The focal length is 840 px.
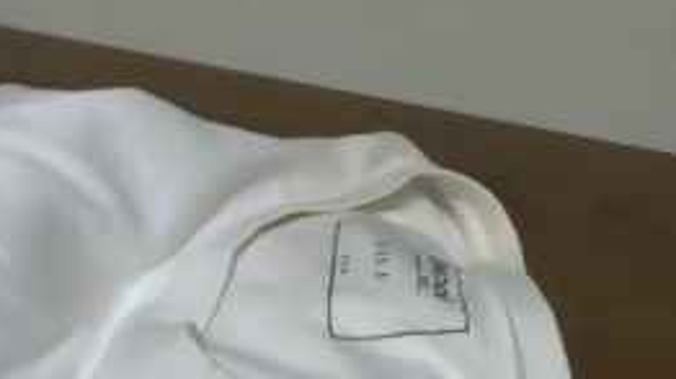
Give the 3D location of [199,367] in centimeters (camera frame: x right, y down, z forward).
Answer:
(-3.3, 4.4, 21.5)

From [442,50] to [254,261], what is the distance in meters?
0.37

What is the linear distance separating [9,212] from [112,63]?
41.7 centimetres

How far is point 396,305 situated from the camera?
242mm

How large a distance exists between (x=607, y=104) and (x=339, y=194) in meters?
0.35

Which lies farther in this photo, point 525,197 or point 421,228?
point 525,197

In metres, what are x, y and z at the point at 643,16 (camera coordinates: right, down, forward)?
(0.207, -0.119, 0.551)

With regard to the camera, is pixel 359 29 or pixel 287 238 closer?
pixel 287 238

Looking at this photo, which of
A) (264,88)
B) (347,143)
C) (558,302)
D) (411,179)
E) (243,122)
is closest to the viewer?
(411,179)

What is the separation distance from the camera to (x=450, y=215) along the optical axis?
0.983 ft

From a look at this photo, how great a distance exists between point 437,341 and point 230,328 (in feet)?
0.19

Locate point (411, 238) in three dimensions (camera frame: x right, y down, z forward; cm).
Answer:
(2.4, 1.6, 27.7)

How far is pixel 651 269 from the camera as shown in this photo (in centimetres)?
44.9

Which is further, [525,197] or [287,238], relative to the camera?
[525,197]

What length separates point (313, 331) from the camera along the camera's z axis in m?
0.24

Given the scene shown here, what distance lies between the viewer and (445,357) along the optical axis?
0.760 ft

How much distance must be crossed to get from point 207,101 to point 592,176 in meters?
0.26

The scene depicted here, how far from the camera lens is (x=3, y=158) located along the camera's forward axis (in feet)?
0.82

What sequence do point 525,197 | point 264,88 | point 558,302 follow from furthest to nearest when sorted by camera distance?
point 264,88, point 525,197, point 558,302

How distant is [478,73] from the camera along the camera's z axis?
60.1 centimetres

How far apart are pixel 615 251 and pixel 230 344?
11.55 inches

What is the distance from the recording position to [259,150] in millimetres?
303

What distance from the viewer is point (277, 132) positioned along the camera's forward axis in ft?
1.85
